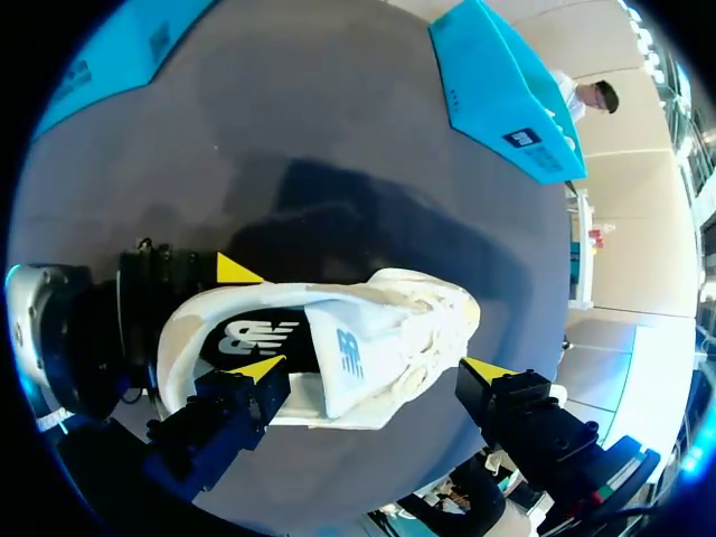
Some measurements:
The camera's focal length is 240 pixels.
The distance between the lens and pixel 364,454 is 9.7 in.
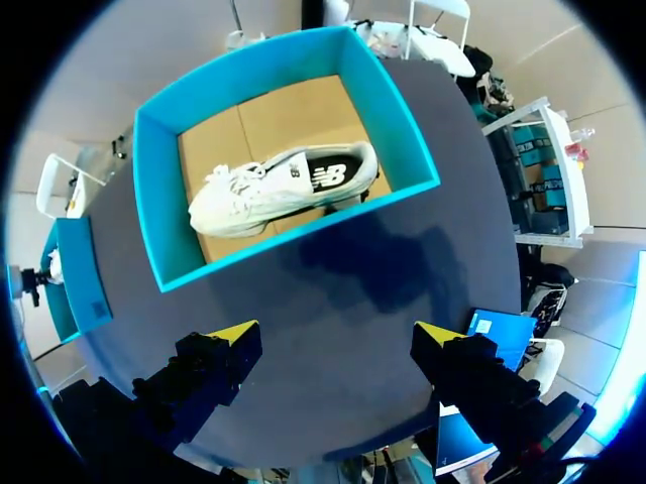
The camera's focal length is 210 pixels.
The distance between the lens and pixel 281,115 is 12.8 in.
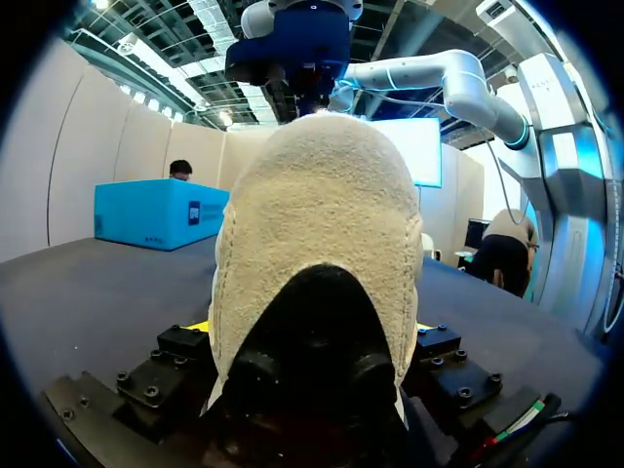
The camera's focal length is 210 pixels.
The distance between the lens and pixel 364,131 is 2.4 in.
